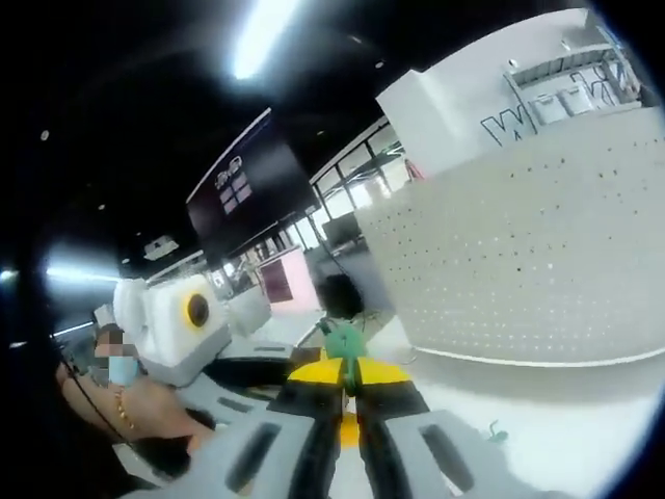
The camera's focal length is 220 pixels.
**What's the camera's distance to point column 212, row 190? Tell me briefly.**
The depth is 68.6 centimeters.

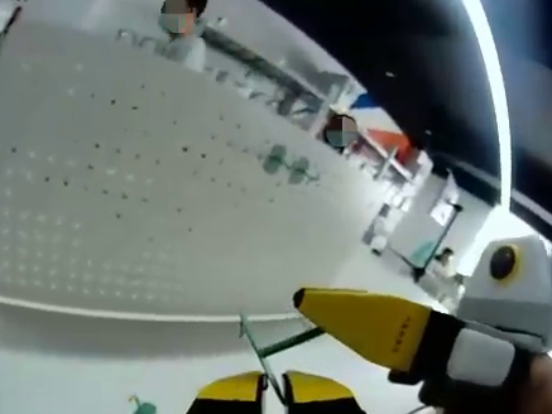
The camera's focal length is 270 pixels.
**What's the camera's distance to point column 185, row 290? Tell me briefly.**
The depth is 39.8 centimeters.

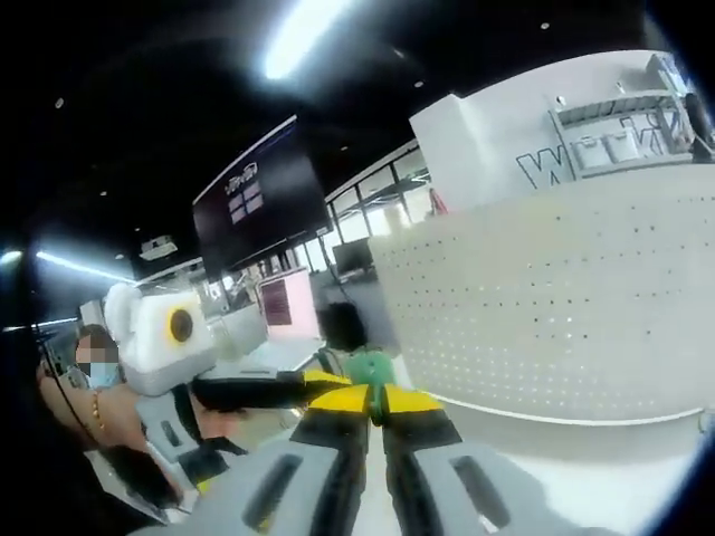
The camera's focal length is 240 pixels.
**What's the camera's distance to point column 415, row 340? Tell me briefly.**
The depth is 45.7 centimeters.

